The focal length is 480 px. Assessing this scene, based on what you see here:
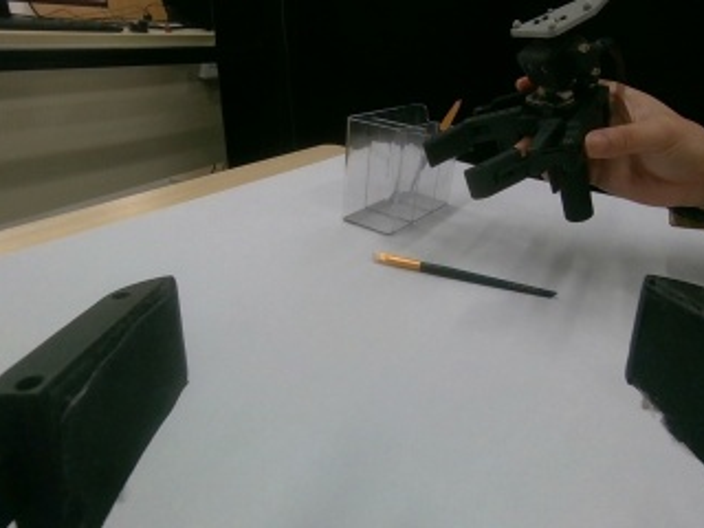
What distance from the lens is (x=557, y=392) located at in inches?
10.78

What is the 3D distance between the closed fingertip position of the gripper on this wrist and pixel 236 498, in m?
0.140

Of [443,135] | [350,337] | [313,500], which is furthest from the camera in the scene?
[443,135]

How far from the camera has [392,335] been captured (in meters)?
0.312

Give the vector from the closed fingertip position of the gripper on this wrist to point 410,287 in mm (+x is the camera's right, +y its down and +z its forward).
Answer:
(34, 10, 256)

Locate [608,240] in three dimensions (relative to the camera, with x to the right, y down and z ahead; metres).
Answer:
(0.255, -0.023, 0.471)

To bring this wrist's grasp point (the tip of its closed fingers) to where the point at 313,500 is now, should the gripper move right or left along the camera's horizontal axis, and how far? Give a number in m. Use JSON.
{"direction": "left", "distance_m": 0.027}

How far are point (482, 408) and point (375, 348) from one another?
7.4 cm

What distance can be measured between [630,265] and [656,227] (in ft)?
0.404

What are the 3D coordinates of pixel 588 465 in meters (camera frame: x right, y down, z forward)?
(0.115, 0.098, 0.229)

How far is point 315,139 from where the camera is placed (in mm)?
1570

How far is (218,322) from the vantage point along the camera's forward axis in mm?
312

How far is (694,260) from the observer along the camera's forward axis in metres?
0.443

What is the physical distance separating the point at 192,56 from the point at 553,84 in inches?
52.61

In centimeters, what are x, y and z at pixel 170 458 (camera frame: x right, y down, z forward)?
(-8.2, 8.8, 21.6)

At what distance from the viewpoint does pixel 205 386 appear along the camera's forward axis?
26.0cm

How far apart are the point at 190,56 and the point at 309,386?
140.3 centimetres

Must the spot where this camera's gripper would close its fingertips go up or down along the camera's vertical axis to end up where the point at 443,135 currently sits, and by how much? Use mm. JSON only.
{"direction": "up", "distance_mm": 118}

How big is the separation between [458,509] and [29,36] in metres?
1.513

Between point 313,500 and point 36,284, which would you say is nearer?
point 313,500

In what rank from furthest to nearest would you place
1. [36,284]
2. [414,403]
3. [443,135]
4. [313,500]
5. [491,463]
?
[443,135] > [36,284] > [414,403] > [491,463] > [313,500]

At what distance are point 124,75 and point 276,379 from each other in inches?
62.45

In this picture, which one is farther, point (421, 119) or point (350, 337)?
point (421, 119)

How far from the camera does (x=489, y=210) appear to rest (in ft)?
1.723

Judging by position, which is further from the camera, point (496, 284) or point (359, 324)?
point (496, 284)

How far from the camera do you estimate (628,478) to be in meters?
0.224

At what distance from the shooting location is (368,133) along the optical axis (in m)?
0.426
